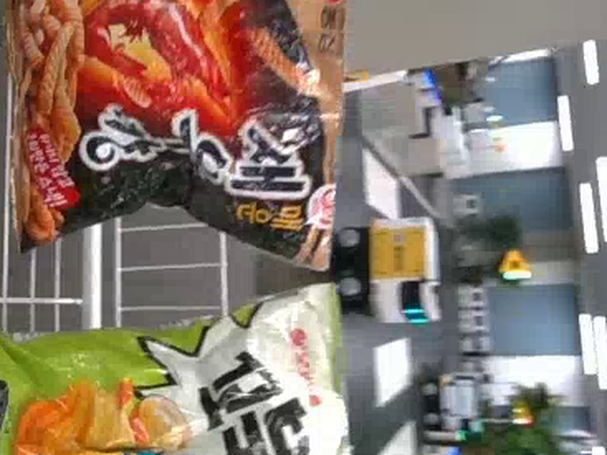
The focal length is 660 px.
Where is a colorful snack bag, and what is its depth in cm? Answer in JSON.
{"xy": [192, 95], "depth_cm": 34.4}
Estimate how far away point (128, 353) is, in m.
0.352
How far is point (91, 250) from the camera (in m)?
0.442
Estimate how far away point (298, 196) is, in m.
0.358
